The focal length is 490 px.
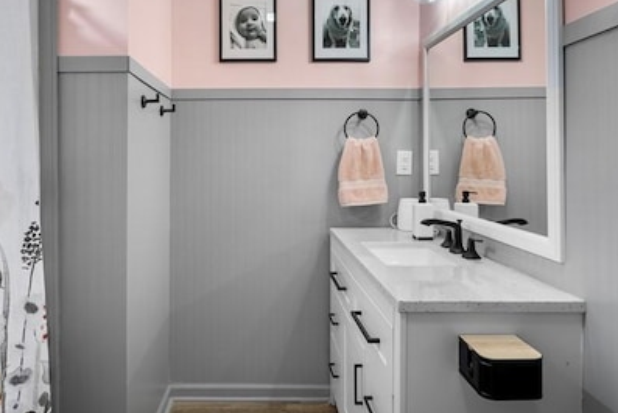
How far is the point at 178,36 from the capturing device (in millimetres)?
2601

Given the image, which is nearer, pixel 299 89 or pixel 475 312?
pixel 475 312

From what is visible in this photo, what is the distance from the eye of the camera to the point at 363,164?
2.59 metres

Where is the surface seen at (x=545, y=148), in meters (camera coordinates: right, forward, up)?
(0.71, 1.53, 0.17)

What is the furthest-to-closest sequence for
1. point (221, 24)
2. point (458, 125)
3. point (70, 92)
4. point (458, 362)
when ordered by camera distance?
point (221, 24) → point (458, 125) → point (70, 92) → point (458, 362)

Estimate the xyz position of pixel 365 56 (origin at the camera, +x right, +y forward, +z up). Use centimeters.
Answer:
(29, 264, 79)

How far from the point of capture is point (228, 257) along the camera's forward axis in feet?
8.61

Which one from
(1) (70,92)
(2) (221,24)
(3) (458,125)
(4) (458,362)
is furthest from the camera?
(2) (221,24)

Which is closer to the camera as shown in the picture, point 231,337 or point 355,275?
point 355,275

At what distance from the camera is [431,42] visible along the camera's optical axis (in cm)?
245

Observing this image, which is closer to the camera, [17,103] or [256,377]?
[17,103]

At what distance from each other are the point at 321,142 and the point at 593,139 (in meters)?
1.49

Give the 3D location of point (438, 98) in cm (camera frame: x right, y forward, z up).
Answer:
(61, 241, 51)

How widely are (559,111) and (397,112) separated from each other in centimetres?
126

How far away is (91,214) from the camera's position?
1.75 metres

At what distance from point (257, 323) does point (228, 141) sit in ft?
3.26

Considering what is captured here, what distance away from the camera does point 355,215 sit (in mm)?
2668

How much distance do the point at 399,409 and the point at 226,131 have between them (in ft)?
5.75

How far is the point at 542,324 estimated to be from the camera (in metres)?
1.33

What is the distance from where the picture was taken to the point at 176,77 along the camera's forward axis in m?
2.60

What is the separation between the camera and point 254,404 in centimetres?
261

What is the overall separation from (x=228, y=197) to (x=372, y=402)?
1.39m

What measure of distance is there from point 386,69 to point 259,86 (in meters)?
0.69
